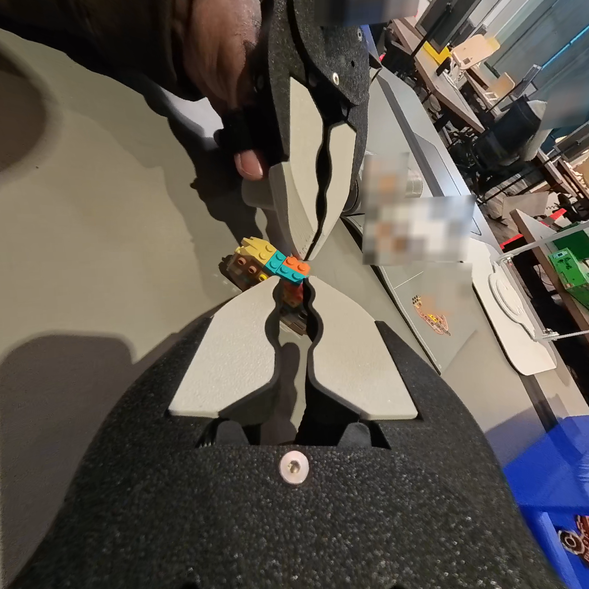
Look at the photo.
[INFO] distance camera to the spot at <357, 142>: 17.1 cm
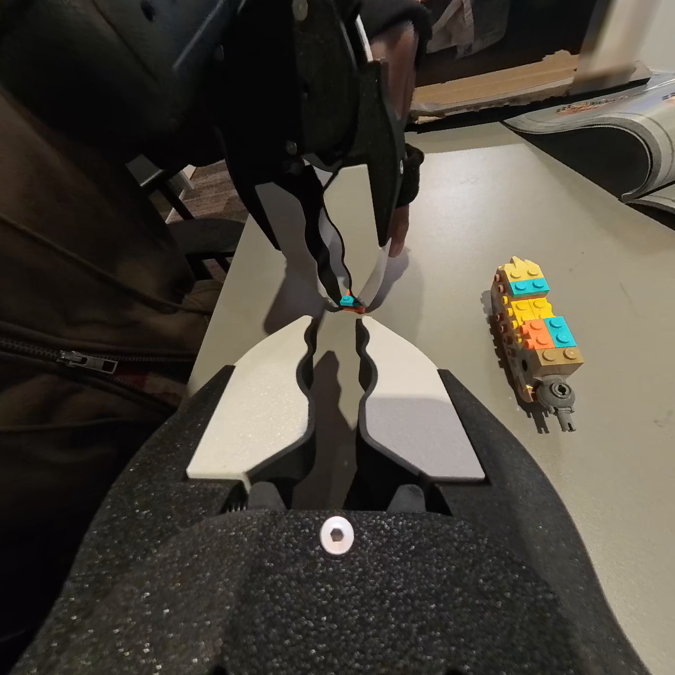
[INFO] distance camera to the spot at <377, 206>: 13.9 cm
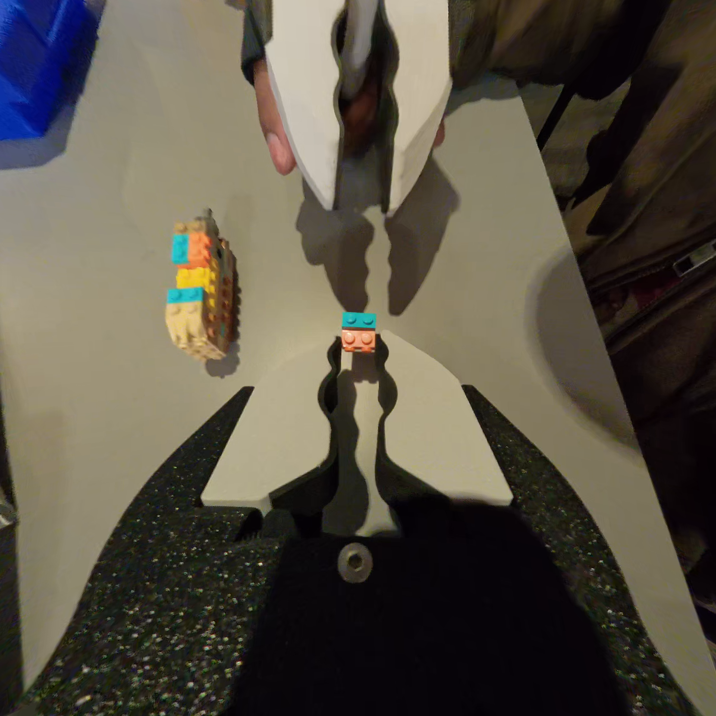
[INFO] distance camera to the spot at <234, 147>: 22.9 cm
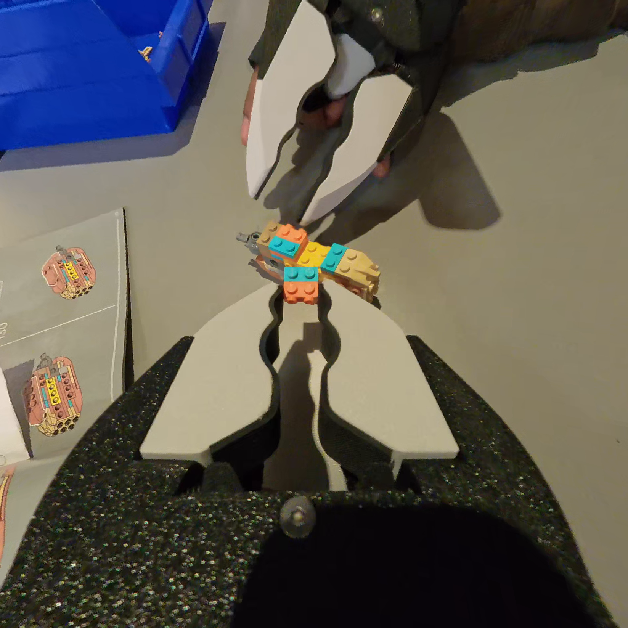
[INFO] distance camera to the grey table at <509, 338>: 17.0 cm
